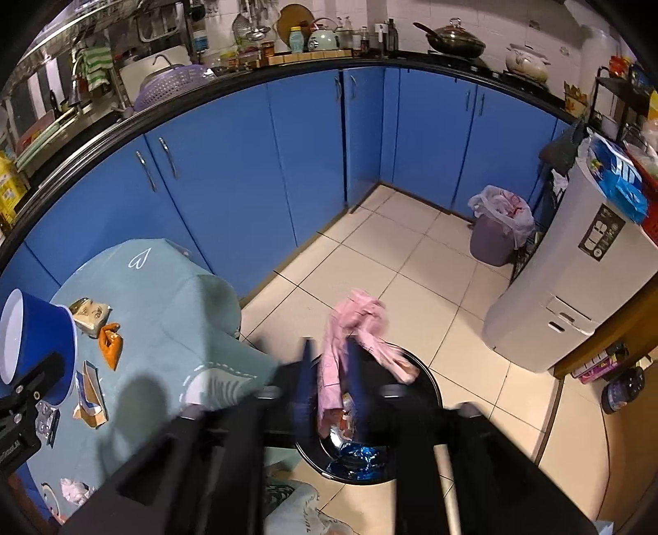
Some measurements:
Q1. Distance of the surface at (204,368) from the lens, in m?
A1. 0.223

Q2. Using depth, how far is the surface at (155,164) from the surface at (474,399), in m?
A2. 1.161

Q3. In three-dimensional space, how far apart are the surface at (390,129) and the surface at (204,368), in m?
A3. 1.349

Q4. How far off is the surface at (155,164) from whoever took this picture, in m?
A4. 0.445

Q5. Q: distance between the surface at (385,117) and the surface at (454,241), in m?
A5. 0.737

